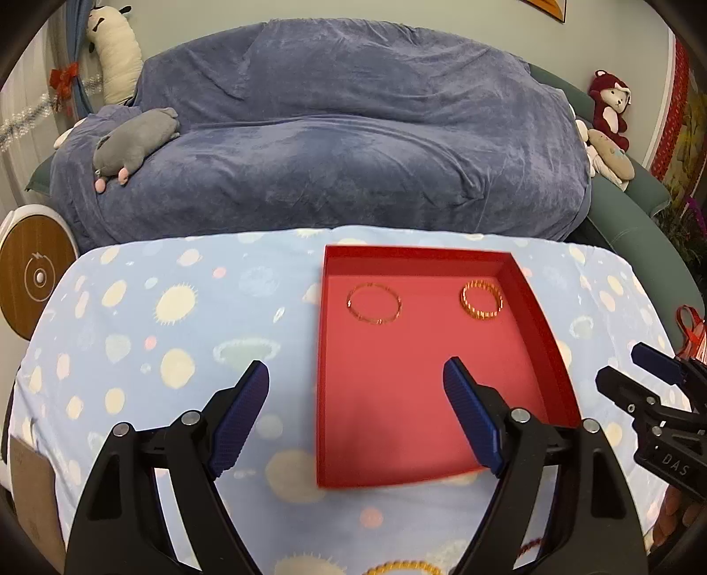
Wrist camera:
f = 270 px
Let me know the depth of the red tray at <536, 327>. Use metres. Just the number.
0.256
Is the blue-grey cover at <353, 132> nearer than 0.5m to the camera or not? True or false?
False
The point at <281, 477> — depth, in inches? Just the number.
7.2
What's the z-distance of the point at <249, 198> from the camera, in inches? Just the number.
28.0
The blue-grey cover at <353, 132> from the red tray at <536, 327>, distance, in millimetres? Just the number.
794
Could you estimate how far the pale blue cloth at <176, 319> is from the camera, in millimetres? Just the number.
277
